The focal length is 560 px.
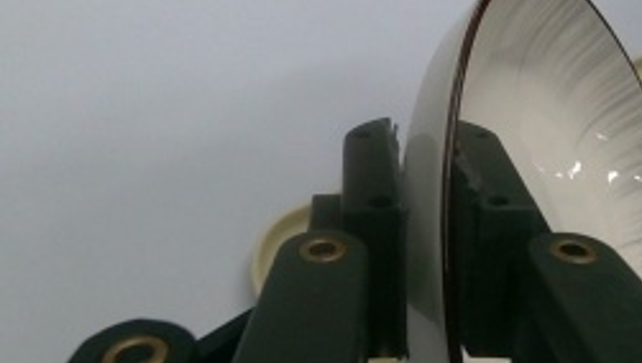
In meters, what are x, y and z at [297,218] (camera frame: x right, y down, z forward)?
(-0.010, 0.017, 0.264)

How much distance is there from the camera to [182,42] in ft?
1.052

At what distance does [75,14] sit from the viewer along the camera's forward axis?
1.030ft

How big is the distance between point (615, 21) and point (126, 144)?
388mm

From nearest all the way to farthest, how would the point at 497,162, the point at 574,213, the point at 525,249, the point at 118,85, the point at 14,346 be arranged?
the point at 525,249, the point at 497,162, the point at 574,213, the point at 14,346, the point at 118,85

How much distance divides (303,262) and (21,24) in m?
0.287

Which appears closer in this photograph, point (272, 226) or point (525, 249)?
point (525, 249)

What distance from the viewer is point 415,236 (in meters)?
0.094

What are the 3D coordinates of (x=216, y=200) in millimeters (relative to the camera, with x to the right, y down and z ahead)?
(-49, 9, 270)

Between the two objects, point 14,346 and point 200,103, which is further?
point 200,103

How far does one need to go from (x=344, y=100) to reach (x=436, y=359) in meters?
0.251

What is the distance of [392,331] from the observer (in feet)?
0.291

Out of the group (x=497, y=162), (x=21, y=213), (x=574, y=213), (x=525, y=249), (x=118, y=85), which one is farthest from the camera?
(x=118, y=85)

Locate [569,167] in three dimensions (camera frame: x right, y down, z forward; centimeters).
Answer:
(9.0, -0.5, 19.2)

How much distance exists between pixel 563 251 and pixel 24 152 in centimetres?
25.1

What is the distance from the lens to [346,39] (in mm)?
352

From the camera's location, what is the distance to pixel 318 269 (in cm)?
7.5

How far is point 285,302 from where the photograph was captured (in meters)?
0.068

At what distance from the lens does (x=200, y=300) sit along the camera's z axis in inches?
9.52

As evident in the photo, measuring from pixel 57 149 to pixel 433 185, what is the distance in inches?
8.79

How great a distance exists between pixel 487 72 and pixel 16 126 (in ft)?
0.704

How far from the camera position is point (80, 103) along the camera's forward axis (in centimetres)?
28.3

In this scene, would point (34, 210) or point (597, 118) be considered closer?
point (597, 118)
